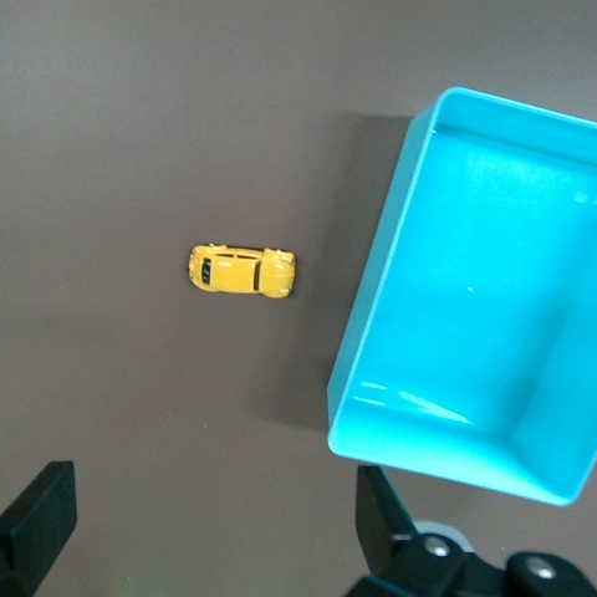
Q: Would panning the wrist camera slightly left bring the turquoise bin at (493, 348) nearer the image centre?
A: no
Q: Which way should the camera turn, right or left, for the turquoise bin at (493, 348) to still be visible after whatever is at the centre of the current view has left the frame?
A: right
